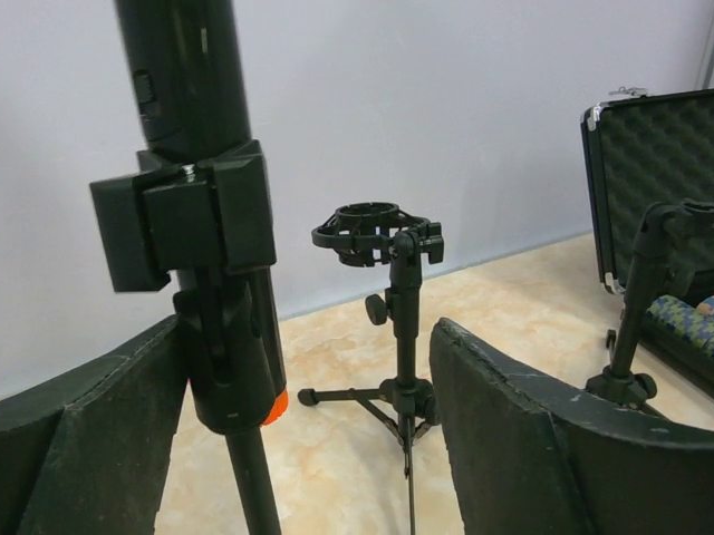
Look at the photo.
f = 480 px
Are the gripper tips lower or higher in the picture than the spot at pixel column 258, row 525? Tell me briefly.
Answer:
The gripper tips are higher in the picture.
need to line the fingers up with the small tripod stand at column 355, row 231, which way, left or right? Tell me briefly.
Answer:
I'm going with right.
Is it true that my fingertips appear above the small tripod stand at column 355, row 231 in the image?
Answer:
No.
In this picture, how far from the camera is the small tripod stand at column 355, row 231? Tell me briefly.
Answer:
14.6 in or so.
